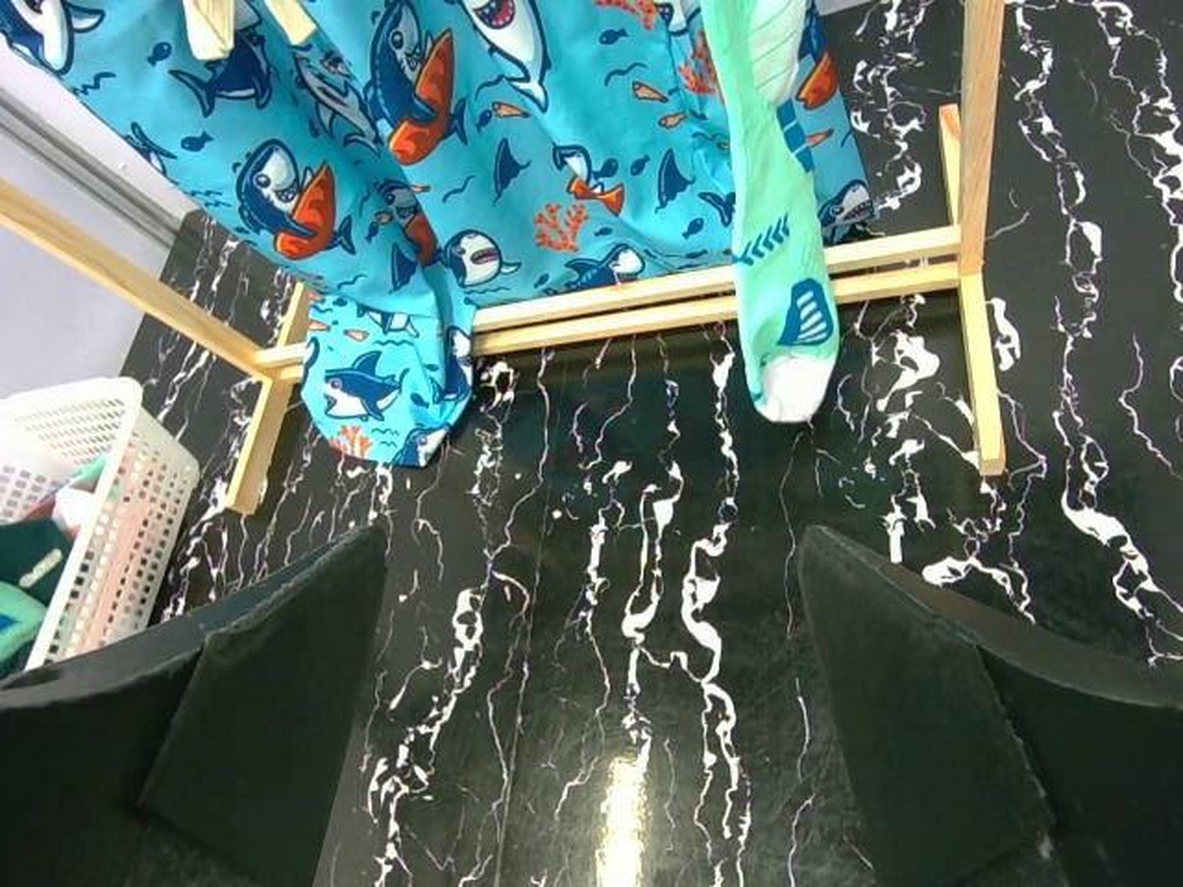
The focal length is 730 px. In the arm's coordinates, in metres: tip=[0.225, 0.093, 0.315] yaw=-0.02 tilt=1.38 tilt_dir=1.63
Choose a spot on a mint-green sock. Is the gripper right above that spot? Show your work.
Mint-green sock: at (753, 36)
Spot straight below the gripper: (823, 723)
Gap right in the image: about 0.045 m, ignoring height (the point only appears left of the landing spot because of the viewpoint)
Gap up in the image: about 0.236 m
Image right, in the arm's axes = (cos(yaw), sin(yaw)) = (cos(-0.02), sin(-0.02)) = (1.000, -0.020)
Image up, in the arm's axes = (-sin(yaw), cos(yaw)) = (0.020, 1.000)
Move = gap right * image right + gap up * image up = 0.045 * (1.000, -0.020) + 0.236 * (0.020, 1.000) = (0.050, 0.235) m
New position = tip + move = (0.225, 0.093) + (0.050, 0.235) = (0.275, 0.328) m
Length of the move = sqrt(0.050^2 + 0.235^2) = 0.240 m
Lined up (within 0.02 m)? 0.240 >= 0.02, so no
